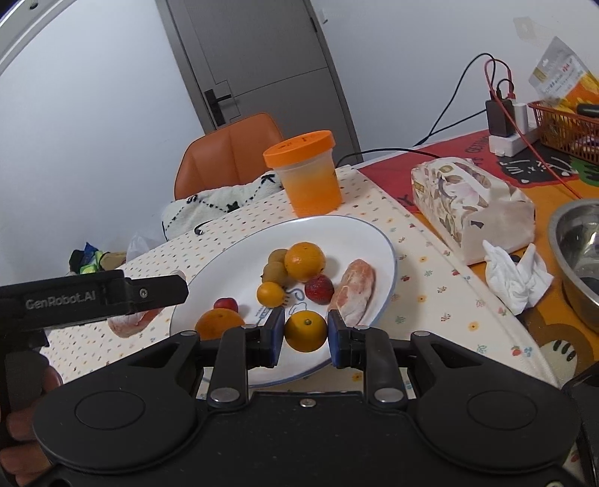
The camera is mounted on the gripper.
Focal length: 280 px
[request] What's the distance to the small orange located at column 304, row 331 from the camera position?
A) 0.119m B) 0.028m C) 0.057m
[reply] A
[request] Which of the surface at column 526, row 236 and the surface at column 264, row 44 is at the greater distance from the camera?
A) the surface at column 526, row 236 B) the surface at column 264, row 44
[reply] B
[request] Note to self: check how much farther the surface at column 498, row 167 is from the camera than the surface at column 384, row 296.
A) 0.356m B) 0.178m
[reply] B
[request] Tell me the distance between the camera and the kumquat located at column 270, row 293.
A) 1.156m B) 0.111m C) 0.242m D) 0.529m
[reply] C
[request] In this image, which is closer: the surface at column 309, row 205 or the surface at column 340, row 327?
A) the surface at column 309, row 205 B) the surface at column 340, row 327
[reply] B
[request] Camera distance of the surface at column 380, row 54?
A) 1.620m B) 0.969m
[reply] B
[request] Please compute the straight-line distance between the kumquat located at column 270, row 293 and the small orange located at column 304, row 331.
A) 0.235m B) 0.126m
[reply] B
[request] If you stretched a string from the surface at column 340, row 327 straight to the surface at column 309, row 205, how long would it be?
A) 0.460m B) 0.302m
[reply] B
